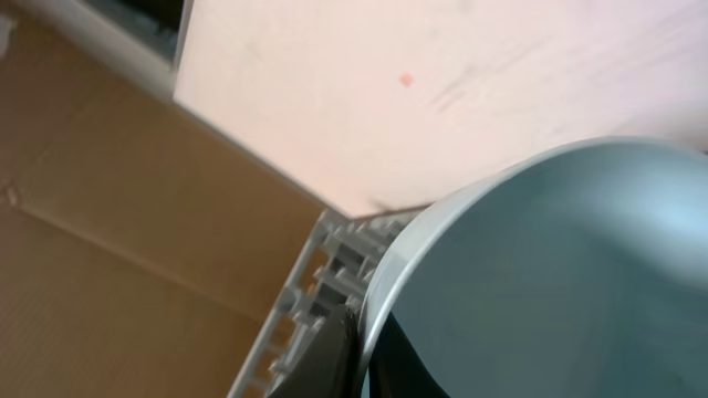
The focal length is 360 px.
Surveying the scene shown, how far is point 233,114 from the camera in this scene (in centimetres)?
49.1

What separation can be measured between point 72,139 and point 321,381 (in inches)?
21.22

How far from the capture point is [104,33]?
1.547 feet

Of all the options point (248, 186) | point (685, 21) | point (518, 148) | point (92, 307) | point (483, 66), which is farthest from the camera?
point (248, 186)

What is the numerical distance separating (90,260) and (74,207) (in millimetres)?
69

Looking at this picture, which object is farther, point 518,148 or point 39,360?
point 39,360

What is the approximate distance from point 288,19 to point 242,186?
12.08 inches

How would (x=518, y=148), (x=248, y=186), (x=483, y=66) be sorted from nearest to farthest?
(x=483, y=66)
(x=518, y=148)
(x=248, y=186)

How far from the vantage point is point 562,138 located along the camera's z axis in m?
0.28

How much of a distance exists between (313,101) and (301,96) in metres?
0.01

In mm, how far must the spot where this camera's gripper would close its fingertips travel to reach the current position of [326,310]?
355

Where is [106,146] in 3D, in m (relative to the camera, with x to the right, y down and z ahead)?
(-0.329, -0.070, 0.469)

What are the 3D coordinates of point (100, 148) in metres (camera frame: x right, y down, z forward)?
(-0.335, -0.067, 0.464)

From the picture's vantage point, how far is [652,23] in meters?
0.19

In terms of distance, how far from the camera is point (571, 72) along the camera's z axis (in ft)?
0.76

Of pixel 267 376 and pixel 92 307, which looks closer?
pixel 267 376

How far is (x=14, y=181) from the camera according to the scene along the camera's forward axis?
418mm

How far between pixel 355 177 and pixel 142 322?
341mm

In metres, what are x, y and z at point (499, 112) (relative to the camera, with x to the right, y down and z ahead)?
(0.114, -0.070, 0.287)

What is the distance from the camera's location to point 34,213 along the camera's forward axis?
0.42 meters

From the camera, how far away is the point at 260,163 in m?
0.57

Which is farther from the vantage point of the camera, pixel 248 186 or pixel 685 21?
pixel 248 186

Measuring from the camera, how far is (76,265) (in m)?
0.44

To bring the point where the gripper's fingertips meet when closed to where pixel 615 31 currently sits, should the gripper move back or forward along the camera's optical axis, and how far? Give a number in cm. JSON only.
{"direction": "forward", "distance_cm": 10.5}

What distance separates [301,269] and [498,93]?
0.978ft

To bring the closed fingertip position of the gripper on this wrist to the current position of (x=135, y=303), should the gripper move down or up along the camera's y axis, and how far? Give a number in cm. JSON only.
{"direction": "down", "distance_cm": 10.2}

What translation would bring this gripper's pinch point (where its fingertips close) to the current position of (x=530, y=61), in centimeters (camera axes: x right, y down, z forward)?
(11.7, -12.6, 14.4)
